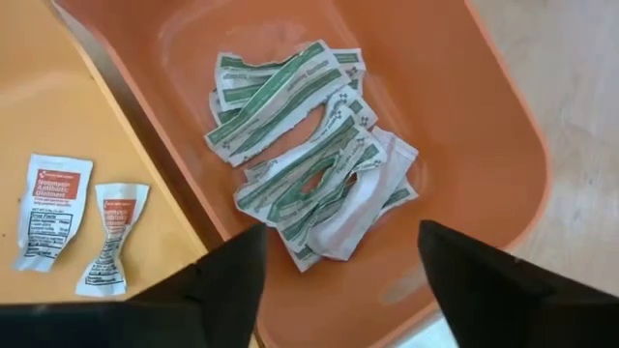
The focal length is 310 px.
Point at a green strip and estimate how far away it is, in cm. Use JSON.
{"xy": [334, 73], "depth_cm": 17.3}
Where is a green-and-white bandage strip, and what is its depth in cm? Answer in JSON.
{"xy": [310, 77], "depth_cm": 17.3}
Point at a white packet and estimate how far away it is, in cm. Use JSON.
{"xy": [59, 174], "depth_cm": 17.0}
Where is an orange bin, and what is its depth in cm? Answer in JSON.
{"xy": [443, 100], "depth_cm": 16.2}
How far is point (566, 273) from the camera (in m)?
0.21
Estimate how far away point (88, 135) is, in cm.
17.3
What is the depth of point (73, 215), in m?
0.17
